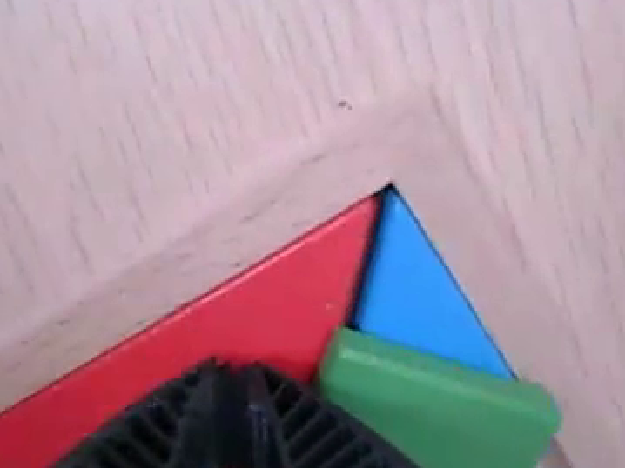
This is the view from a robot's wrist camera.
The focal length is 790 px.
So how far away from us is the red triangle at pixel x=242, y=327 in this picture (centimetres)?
12.7 centimetres.

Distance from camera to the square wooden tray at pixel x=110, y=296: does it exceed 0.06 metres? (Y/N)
Y.

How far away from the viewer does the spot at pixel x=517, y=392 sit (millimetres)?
125 millimetres.

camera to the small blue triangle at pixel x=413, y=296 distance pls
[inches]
5.0 inches.

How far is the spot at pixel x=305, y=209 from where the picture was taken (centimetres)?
12.3 centimetres.

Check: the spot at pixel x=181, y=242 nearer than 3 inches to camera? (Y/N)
N.

